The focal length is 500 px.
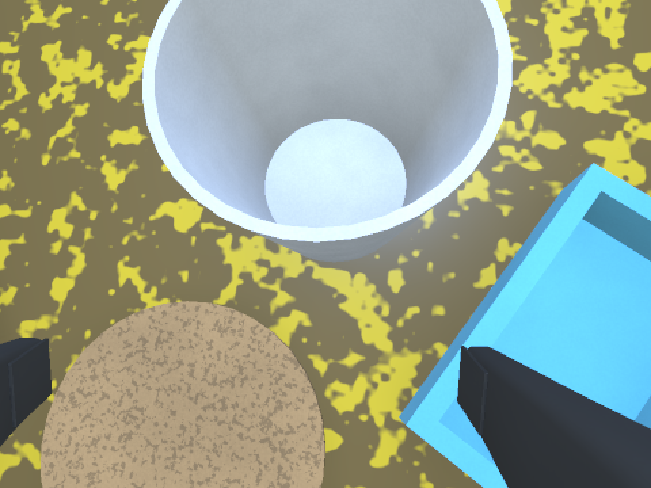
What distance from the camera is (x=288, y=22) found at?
0.150 m

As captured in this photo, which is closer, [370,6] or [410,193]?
[370,6]

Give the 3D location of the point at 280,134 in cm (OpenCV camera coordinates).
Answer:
(-1.8, -4.2, 19.0)

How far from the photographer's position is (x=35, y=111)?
0.210 m

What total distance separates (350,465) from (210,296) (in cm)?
7.8

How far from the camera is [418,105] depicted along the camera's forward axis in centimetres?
16.2

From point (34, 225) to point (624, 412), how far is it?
0.741 ft

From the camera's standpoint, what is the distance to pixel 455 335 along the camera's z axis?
177 mm

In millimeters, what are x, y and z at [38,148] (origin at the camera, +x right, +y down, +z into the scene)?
(-122, -41, 206)

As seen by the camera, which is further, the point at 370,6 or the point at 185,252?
the point at 185,252

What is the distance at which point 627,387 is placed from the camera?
0.167 meters

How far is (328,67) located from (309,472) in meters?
0.137

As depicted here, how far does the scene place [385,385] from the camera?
0.572ft

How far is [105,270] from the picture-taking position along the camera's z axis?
191 mm

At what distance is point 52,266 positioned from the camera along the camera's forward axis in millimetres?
193

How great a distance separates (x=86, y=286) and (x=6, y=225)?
46 mm
